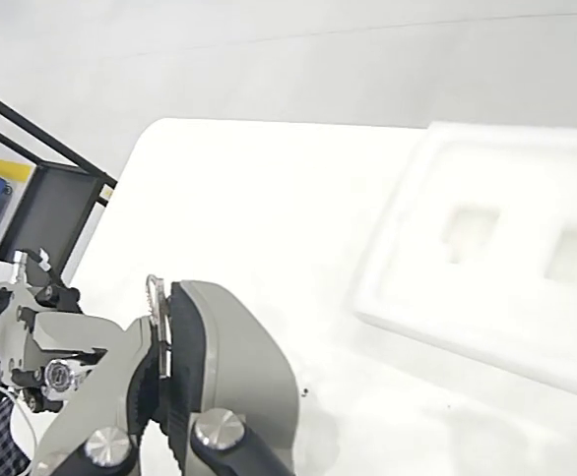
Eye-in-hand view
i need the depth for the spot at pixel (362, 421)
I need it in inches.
18.1
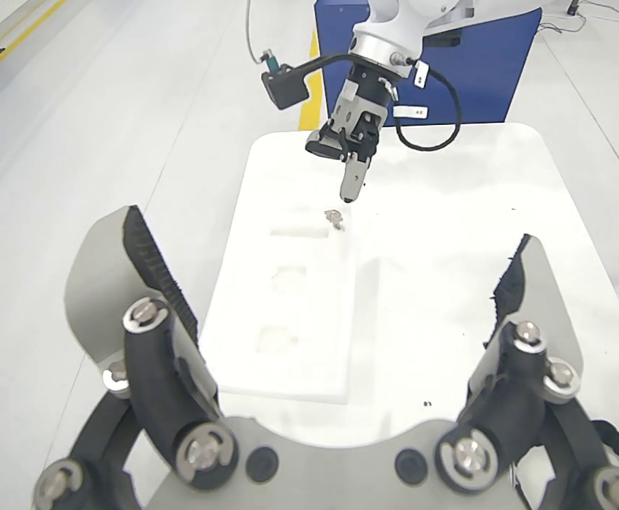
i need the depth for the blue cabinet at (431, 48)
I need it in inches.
24.0
